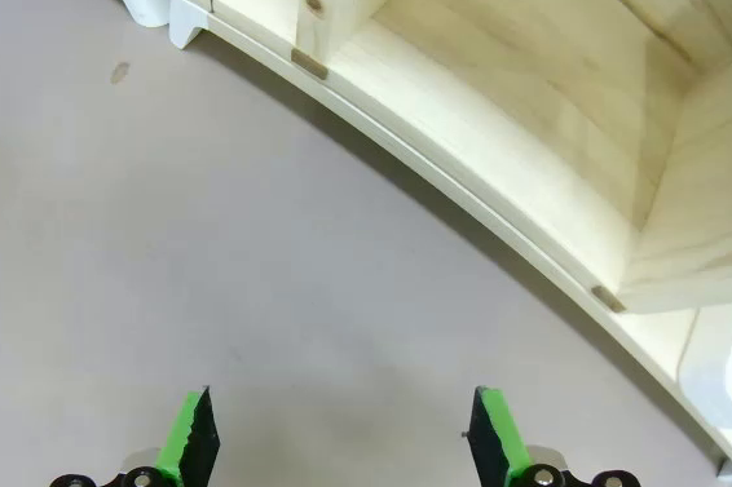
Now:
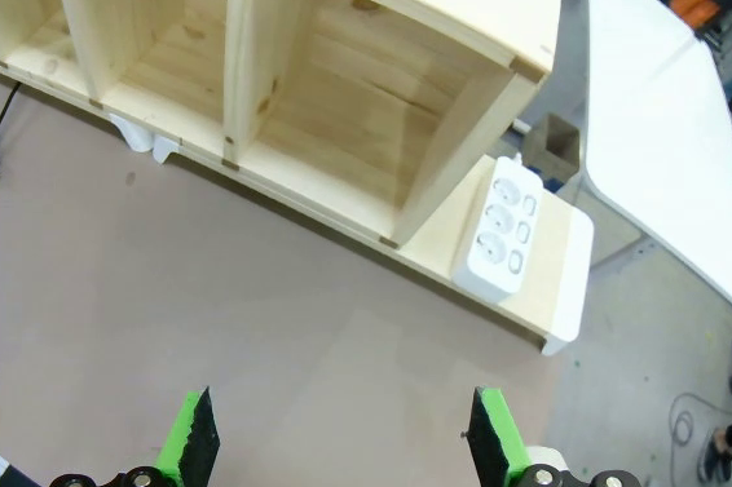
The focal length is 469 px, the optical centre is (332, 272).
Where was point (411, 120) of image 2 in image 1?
[656, 64]
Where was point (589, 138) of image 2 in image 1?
out of view
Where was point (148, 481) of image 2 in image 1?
on the gripper
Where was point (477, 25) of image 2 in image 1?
out of view
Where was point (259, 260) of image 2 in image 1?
[338, 270]
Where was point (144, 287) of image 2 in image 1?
[104, 290]
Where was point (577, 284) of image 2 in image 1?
out of view
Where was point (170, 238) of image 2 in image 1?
[168, 196]
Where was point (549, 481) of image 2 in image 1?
on the gripper
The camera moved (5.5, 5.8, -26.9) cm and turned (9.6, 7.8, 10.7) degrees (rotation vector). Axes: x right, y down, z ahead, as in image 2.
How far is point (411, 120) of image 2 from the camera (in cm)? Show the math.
Match in image 1: (656, 64)
Lens distortion: too large to triangulate
Depth ~ 54.9 cm
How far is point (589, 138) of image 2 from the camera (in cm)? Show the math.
Match in image 1: out of view, so can't triangulate
Depth ~ 75.4 cm
